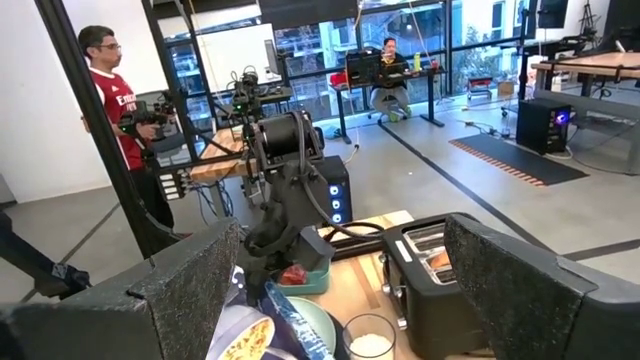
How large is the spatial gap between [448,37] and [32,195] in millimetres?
5430

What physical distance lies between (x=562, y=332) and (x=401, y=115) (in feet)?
16.80

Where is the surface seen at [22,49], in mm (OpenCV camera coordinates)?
(-2940, -1284, 3221)

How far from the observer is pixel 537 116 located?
130.72 inches

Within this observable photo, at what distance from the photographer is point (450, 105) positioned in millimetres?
4694

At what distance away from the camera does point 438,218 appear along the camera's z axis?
2.488 ft

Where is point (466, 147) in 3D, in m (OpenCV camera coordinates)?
(1.710, -0.372, 3.817)

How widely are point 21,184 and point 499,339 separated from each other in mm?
4930

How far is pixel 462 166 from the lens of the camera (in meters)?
3.38

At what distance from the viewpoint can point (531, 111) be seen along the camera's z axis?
133.77 inches

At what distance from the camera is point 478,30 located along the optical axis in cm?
423.2

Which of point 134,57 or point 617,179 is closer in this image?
point 617,179

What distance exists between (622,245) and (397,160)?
82.91 inches

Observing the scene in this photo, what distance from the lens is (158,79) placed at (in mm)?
3598

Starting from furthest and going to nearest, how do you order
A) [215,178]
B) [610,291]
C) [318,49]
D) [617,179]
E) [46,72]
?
1. [318,49]
2. [46,72]
3. [617,179]
4. [215,178]
5. [610,291]

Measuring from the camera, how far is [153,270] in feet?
0.23

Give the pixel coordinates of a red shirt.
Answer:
(111,95)

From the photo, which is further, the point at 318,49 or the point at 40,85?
the point at 318,49
